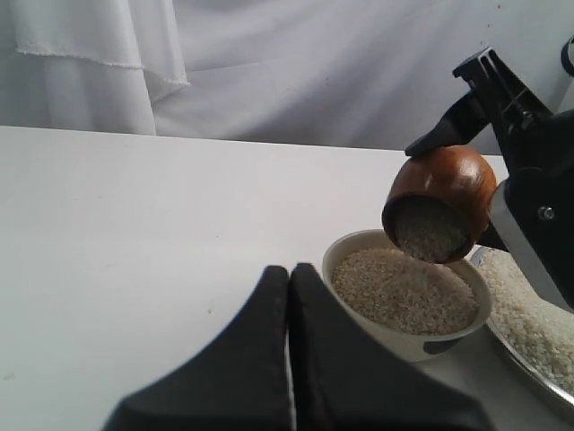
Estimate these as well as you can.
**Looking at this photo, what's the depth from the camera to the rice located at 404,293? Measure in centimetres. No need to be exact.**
Depth: 37 centimetres.

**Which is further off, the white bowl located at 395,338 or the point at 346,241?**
The point at 346,241 sits farther back.

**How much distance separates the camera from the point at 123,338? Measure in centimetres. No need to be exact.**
About 36 centimetres from the camera.

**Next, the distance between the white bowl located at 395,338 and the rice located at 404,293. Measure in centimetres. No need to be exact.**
About 6 centimetres, straight-line.

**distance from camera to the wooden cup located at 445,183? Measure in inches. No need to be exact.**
Around 11 inches.

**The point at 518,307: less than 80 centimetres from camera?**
yes

